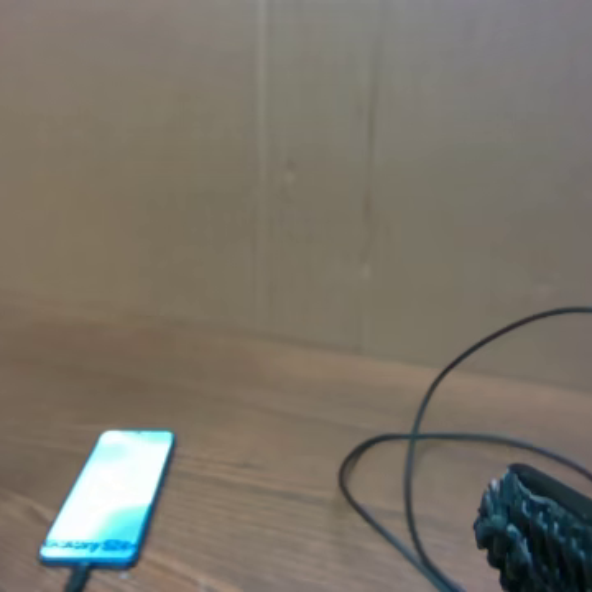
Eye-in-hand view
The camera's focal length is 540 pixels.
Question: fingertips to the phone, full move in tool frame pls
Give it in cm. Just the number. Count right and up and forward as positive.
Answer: -11.1, -26.8, 22.1

